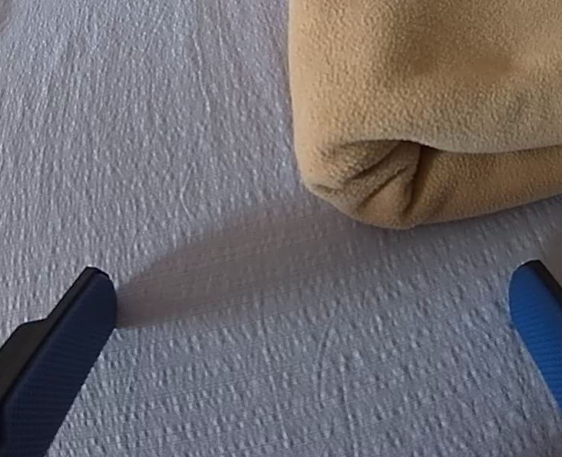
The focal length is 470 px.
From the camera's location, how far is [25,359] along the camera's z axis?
0.252 ft

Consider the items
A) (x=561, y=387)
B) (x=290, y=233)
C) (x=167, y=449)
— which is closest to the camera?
(x=561, y=387)

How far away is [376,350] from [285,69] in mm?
92

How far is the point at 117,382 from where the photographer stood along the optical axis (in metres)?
0.108

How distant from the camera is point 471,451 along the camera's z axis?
0.097 m

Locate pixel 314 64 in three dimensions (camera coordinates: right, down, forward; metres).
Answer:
(0.007, -0.035, 0.098)

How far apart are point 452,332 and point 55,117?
5.33 inches

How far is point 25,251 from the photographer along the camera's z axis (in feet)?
0.401

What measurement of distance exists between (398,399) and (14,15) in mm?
202

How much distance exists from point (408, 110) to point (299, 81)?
0.026 meters

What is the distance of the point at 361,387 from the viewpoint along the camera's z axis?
0.348 feet

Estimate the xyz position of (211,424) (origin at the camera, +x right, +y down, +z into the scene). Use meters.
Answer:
(-0.016, 0.046, 0.103)

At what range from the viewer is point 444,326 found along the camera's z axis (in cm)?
11.1

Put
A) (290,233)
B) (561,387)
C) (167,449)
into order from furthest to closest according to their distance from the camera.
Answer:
(290,233), (167,449), (561,387)

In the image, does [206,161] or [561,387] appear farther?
[206,161]

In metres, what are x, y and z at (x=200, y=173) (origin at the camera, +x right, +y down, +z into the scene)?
(-0.023, -0.015, 0.132)

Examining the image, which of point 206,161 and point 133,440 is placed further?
point 206,161

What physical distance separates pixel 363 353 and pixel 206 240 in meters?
0.049

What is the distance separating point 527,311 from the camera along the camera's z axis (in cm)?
9.9

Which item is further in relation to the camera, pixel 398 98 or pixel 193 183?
pixel 193 183

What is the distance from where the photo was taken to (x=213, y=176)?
0.131 meters

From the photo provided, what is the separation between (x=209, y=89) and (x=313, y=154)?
6.1 centimetres

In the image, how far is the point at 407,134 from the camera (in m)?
0.093
